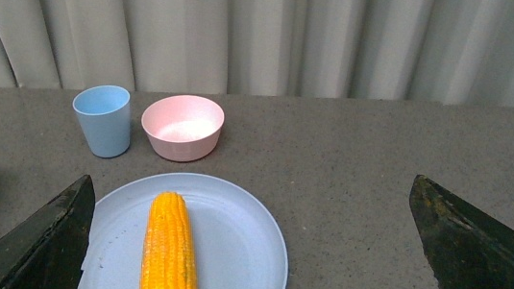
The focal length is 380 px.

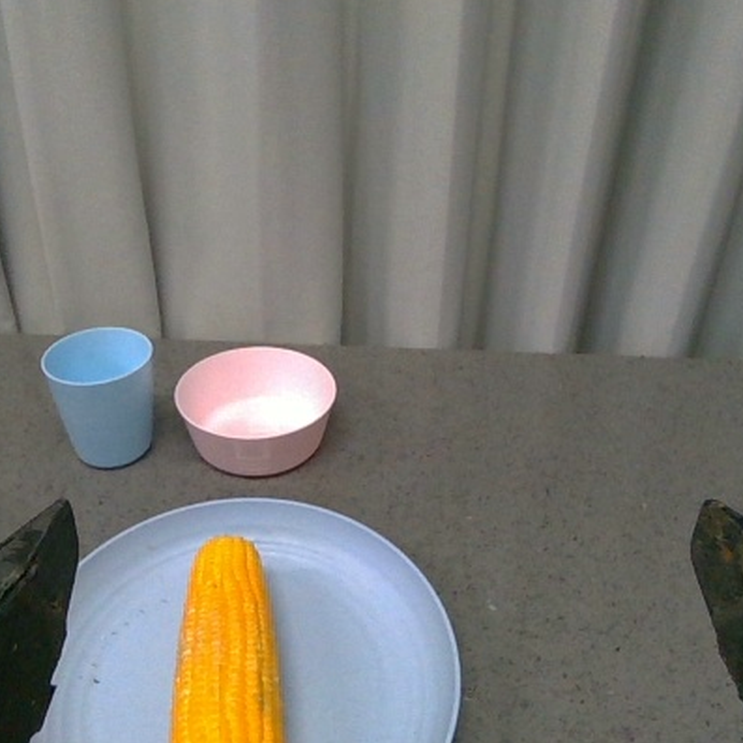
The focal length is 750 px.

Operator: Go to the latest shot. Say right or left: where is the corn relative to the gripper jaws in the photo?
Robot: Left
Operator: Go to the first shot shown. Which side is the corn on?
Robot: Left
